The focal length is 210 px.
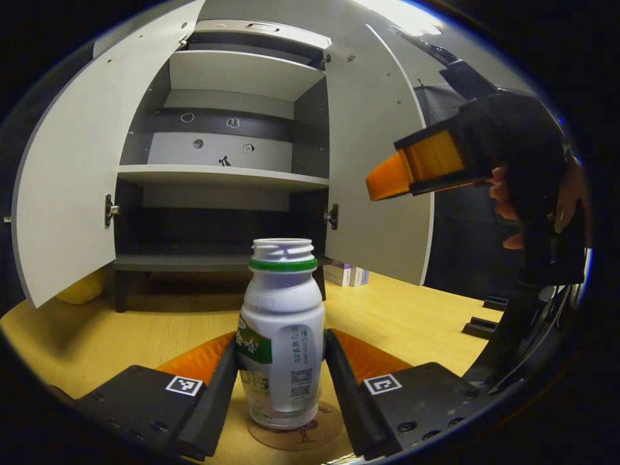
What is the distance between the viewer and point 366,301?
513mm

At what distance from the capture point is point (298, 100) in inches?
25.77

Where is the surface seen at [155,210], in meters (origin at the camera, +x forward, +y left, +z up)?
(0.488, 0.457, 0.079)

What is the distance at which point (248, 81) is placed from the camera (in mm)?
510

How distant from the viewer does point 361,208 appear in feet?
1.250

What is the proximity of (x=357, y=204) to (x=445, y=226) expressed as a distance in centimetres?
81.0

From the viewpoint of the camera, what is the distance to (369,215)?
1.193 ft

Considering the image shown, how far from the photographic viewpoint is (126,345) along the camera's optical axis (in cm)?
18.6

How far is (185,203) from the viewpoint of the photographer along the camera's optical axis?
1.747 feet

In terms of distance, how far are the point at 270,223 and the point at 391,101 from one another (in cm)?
53.3

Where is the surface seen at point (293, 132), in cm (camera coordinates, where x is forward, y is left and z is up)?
(69.0, 5.0, 42.6)

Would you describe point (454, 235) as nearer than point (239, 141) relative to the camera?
No

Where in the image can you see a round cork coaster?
(301, 435)

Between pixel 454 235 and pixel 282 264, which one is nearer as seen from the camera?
pixel 282 264

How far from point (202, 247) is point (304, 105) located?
2.079 feet

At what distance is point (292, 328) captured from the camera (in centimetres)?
9.5

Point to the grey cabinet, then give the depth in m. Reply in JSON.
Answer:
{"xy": [221, 174], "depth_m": 0.361}

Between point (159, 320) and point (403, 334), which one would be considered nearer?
point (159, 320)

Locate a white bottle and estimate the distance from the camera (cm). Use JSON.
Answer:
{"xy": [281, 329], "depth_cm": 9.4}

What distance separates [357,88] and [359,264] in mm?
439
